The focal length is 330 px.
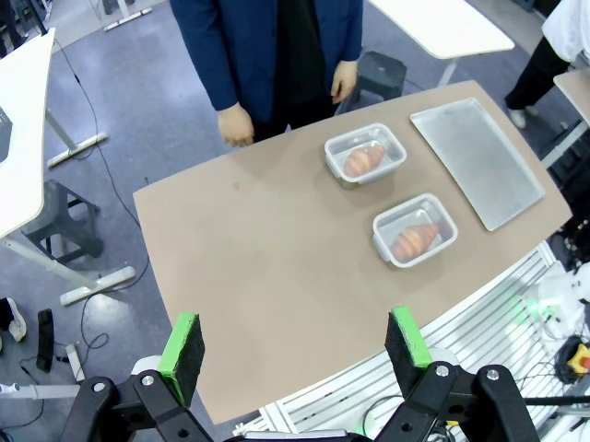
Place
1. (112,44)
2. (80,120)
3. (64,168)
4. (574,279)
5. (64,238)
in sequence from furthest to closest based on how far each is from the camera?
(112,44), (80,120), (64,168), (64,238), (574,279)

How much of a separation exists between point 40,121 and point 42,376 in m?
1.413

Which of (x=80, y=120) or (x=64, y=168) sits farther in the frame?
(x=80, y=120)

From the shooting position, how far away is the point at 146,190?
804mm

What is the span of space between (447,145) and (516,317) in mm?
565

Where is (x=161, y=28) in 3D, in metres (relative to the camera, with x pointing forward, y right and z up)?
(2.426, -1.172, 1.747)

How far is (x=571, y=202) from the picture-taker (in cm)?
178.9

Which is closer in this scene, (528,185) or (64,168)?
(528,185)

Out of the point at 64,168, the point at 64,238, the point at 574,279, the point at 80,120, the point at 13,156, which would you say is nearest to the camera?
the point at 574,279

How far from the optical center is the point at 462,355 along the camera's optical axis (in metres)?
0.789

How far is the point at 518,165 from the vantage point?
0.879 m

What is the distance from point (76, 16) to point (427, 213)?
139.85 inches

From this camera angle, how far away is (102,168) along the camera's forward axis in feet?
6.133

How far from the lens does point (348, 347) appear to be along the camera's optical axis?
672 millimetres

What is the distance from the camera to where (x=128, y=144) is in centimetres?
193.7

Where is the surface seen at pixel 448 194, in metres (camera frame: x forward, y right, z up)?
(0.824, 0.409, 0.083)

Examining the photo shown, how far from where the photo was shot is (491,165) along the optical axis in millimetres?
872

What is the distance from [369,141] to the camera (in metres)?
0.871

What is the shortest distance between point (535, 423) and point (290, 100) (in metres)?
1.217

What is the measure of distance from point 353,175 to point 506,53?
289.4cm

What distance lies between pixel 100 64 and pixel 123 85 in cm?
45.9

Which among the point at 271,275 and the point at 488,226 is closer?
the point at 271,275

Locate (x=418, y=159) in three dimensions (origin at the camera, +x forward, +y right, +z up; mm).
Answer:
(863, 338, 182)
